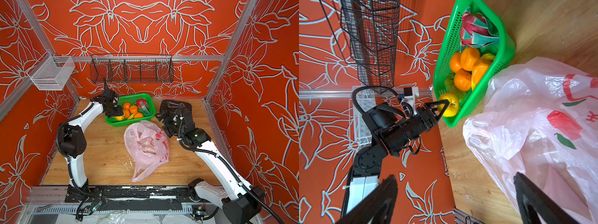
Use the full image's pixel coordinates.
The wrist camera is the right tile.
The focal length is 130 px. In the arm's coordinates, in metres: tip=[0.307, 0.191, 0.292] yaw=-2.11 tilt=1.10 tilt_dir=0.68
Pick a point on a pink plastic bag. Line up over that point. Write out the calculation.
Pink plastic bag: at (553, 136)
Spot straight below the gripper: (565, 135)
Error right in the picture ~ -0.019 m
Error up in the picture ~ -0.008 m
Picture right, in the arm's axes = (cos(yaw), sin(yaw)) = (cos(-2.11), sin(-2.11)) = (-0.513, -0.858)
Picture up, in the arm's axes = (-sin(yaw), cos(yaw)) = (0.858, -0.513)
Move = error right * picture right + error up * picture up = -0.019 * (-0.513, -0.858) + (-0.008) * (0.858, -0.513) = (0.003, 0.020) m
New position = tip + move = (0.307, 0.191) + (0.003, 0.020) = (0.310, 0.211) m
Distance to move = sqrt(0.003**2 + 0.020**2) = 0.02022 m
Already lined up (within 0.02 m)? 0.02022 >= 0.02, so no
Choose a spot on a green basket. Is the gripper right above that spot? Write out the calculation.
Green basket: at (506, 44)
Spot straight below the gripper: (565, 135)
Error right in the picture ~ -0.117 m
Error up in the picture ~ 0.147 m
Picture right, in the arm's axes = (cos(yaw), sin(yaw)) = (cos(-2.11), sin(-2.11)) = (-0.513, -0.858)
Picture up, in the arm's axes = (-sin(yaw), cos(yaw)) = (0.858, -0.513)
Move = error right * picture right + error up * picture up = -0.117 * (-0.513, -0.858) + 0.147 * (0.858, -0.513) = (0.186, 0.025) m
New position = tip + move = (0.307, 0.191) + (0.186, 0.025) = (0.493, 0.216) m
Distance to move = sqrt(0.186**2 + 0.025**2) = 0.188 m
Lined up (within 0.02 m)? 0.188 >= 0.02, so no
